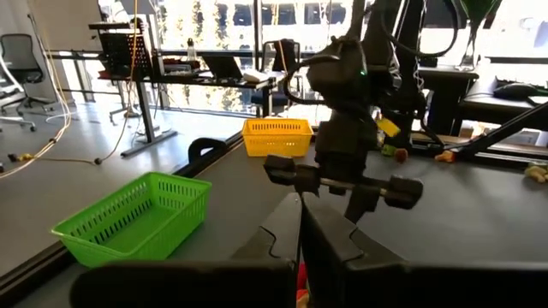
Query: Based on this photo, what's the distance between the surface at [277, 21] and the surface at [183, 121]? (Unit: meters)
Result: 1.740
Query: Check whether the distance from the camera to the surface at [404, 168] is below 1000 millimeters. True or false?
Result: true
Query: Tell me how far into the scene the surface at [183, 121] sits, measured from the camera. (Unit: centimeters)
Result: 369.2
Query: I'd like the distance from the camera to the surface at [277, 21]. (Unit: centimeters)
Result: 309.5
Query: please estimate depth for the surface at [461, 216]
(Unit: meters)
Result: 0.411
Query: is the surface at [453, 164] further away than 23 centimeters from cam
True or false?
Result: true
